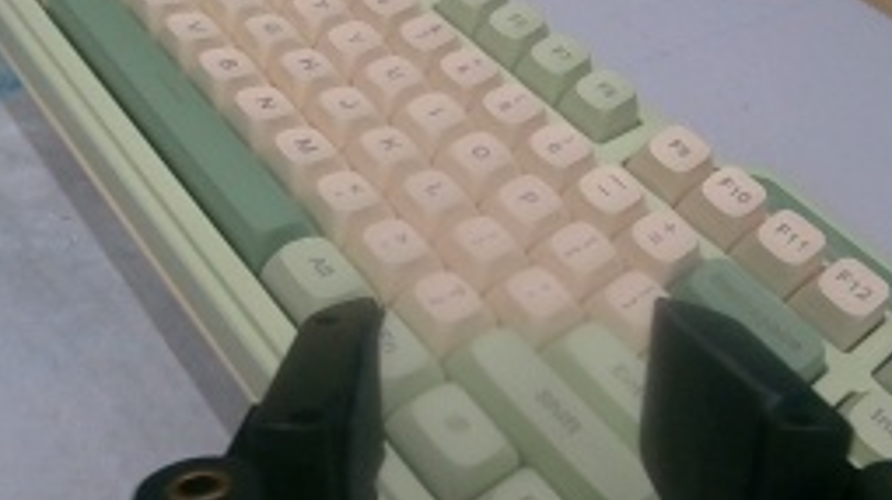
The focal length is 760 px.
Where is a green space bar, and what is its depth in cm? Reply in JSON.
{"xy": [257, 215], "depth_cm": 17.1}
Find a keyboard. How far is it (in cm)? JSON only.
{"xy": [348, 134], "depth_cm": 19.6}
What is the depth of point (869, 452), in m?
0.156
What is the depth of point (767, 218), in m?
0.198
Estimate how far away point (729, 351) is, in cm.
8.8
